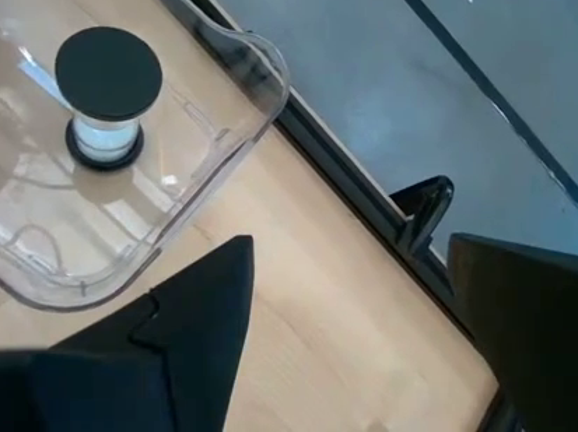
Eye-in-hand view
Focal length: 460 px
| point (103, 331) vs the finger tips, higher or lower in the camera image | lower |
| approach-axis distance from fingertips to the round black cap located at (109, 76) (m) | 0.120 |
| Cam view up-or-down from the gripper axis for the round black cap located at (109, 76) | up |
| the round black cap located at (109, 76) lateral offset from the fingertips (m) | 0.107 to the left |
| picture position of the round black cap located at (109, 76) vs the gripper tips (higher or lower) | higher |
